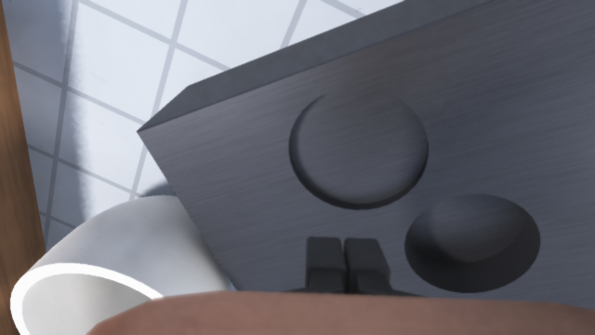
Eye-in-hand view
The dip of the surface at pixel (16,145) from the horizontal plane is 90°.
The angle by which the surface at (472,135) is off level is 0°.
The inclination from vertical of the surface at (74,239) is 2°.
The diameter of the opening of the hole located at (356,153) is 2 inches.
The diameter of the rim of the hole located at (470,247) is 2 inches.
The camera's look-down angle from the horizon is 58°.
